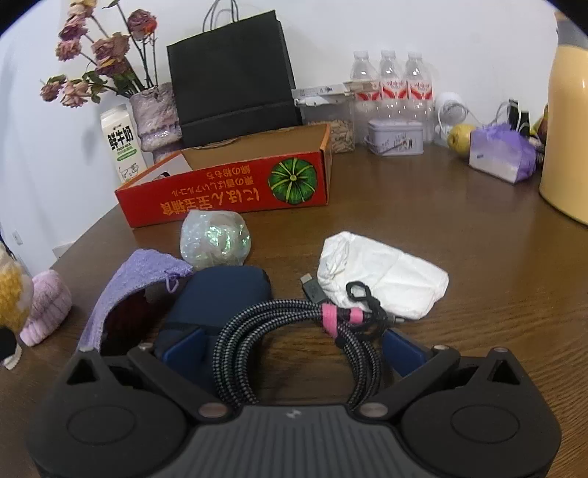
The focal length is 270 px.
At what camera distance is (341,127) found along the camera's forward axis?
48.9 cm

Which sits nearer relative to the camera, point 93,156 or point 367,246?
point 367,246

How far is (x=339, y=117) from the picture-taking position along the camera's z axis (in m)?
0.483

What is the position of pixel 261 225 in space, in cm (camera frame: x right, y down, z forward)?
(-3.8, -4.6, 31.4)

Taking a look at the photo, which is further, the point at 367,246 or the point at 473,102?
the point at 473,102

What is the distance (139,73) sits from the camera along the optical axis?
48.2 cm

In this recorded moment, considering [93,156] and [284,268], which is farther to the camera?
[93,156]

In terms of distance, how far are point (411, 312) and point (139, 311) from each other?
219 mm

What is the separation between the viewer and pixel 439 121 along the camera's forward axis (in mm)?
447

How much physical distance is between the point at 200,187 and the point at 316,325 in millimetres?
246

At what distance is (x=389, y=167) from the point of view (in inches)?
16.35

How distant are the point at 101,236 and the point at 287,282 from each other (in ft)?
1.334

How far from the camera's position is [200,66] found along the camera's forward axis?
42.3cm

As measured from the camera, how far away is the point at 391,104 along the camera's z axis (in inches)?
19.25

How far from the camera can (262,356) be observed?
0.169m

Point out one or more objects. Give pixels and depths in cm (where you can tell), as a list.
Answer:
- coiled braided cable (294, 320)
- shiny iridescent ball (215, 242): 21.6 cm
- navy pouch (220, 294): 18.0 cm
- tin (395, 138): 45.4 cm
- tissue pack (501, 154): 31.8 cm
- purple knit pouch (135, 279): 18.7 cm

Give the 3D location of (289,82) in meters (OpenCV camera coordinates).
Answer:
(-0.011, -0.340, 0.429)

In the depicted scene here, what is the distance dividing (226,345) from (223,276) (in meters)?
0.078
